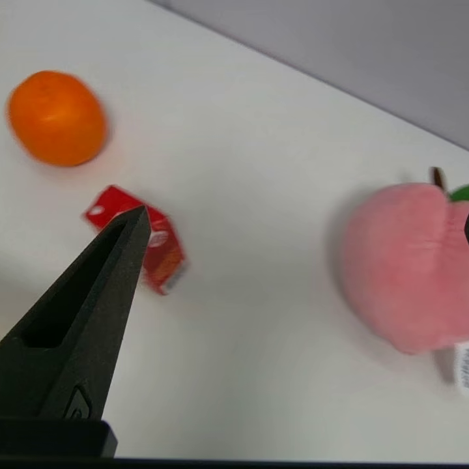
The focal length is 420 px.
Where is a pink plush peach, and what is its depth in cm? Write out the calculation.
Location: (412, 285)
Edge pixels: (396, 186), (428, 350)
Size in pixels = sqrt((428 - 396)^2 + (350 - 186)^2) = 167 px
Actual size ≈ 11.2 cm
Depth = focal length * actual size / size in pixels = 420 * 11.2 / 167 = 28.2 cm
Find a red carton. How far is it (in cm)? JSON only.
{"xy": [163, 264], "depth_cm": 30.3}
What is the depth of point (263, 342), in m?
0.33
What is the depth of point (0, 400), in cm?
6.3
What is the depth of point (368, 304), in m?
0.28
